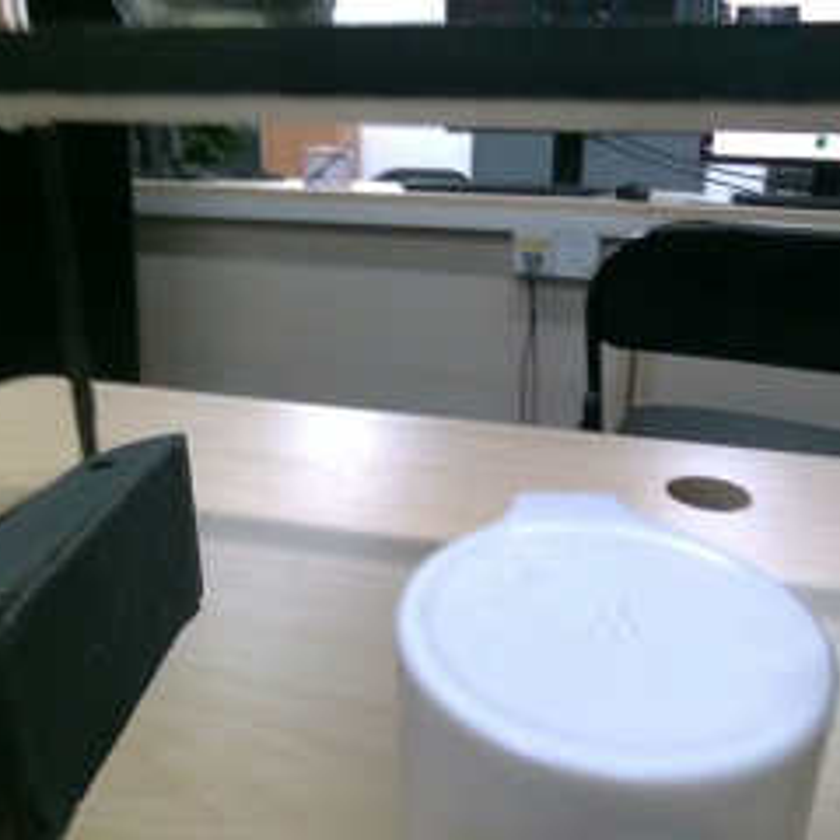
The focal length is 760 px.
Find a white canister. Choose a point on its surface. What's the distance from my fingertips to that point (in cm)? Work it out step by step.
Where the fingertips would meet: pixel (520, 461), depth ~ 11.2 cm
White canister: pixel (617, 673), depth ~ 9.5 cm
Forward = object depth - fingertip depth = 9.5 - 11.2 = -1.7 cm
Right of the fingertips ~ 1.1 cm
Down from the fingertips ~ 2.6 cm
Straight-line distance = sqrt(forward**2 + right**2 + down**2) = sqrt((-1.7)**2 + 1.1**2 + 2.6**2) = 3.3 cm
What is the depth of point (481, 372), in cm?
163.8
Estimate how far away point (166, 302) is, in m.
1.742
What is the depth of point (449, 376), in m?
1.654
